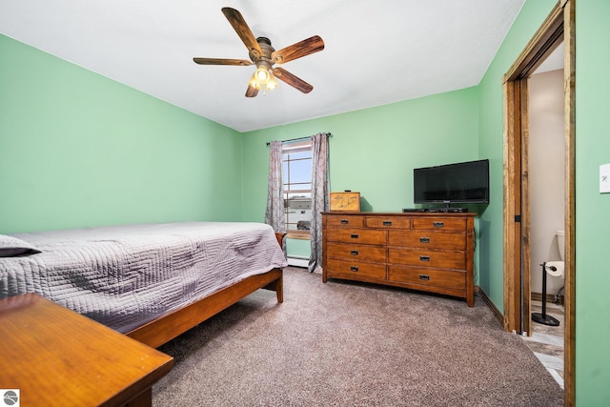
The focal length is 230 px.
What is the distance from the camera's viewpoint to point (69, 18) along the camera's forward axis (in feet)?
5.87

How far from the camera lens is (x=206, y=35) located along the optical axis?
198cm

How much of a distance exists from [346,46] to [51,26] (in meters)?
2.43

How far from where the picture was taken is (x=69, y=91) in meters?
2.28

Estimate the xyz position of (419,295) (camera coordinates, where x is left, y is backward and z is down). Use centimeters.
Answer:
(-132, -264, 105)

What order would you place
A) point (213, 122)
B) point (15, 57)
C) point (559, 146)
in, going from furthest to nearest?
1. point (213, 122)
2. point (559, 146)
3. point (15, 57)

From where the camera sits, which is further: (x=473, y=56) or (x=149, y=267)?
(x=473, y=56)

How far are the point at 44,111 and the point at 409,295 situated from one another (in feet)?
13.5

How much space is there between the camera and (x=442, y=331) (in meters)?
1.89

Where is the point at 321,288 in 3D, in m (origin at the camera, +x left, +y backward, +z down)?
(-0.21, -2.90, 1.07)

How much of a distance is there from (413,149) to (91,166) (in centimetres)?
385

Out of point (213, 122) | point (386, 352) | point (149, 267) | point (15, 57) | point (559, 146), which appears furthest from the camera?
point (213, 122)

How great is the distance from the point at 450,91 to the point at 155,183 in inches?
158

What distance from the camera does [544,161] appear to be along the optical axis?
2406 millimetres

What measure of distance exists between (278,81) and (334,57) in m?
0.77

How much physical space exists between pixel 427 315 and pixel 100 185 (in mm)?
3614

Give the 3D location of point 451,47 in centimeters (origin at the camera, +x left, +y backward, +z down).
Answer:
(-135, -213, -145)

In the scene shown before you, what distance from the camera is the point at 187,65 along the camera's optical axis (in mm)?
2379

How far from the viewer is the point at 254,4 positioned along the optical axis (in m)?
1.68

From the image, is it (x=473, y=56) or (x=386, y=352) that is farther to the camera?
(x=473, y=56)

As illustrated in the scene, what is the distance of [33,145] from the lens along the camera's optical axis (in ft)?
6.83

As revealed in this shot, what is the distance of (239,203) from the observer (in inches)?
175
